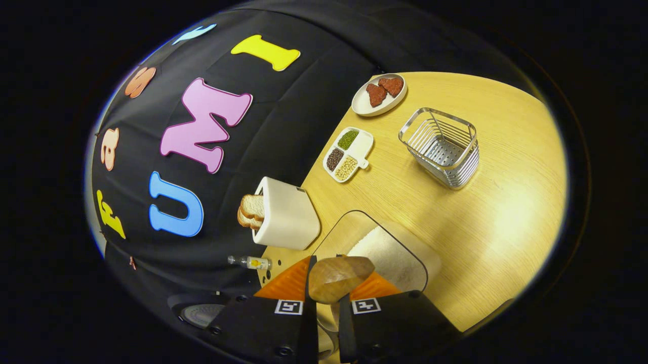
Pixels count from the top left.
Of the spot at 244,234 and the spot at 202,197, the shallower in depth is the spot at 202,197.
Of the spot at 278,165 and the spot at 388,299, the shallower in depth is the spot at 388,299.
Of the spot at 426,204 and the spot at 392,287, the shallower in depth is the spot at 392,287.
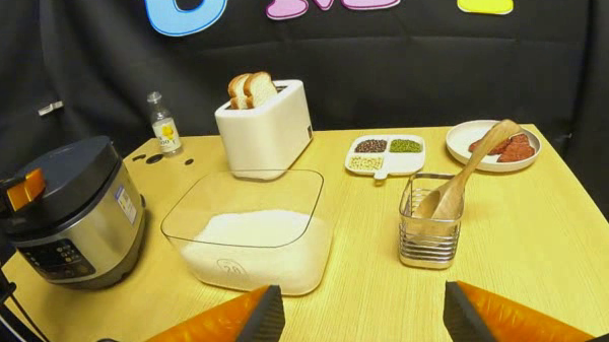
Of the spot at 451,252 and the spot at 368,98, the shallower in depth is the spot at 451,252.
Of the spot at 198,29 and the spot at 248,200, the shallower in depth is the spot at 248,200.
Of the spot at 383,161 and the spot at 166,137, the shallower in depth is the spot at 383,161.
